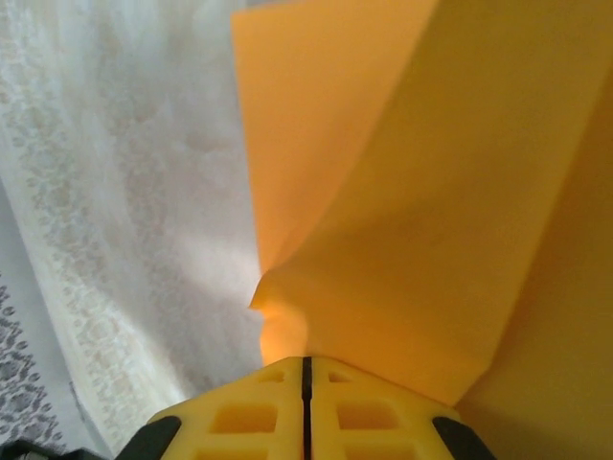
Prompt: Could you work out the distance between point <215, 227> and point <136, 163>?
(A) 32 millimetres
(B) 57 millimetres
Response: (B)

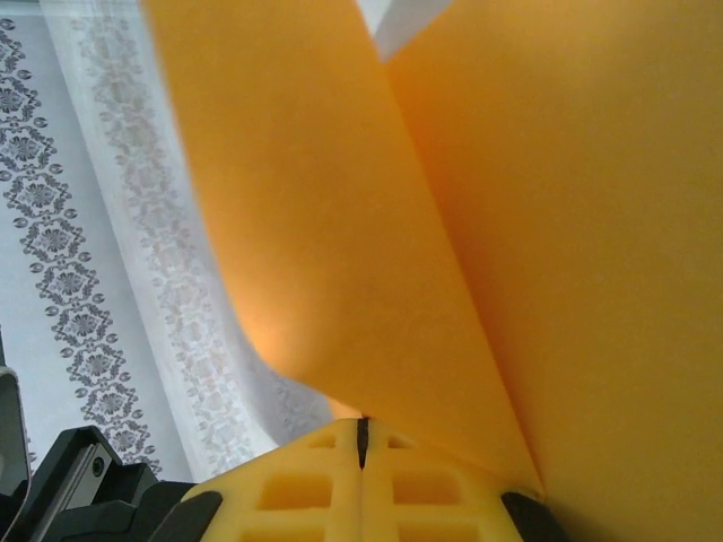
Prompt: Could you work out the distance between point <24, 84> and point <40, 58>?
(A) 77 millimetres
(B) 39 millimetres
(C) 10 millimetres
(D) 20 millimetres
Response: (B)

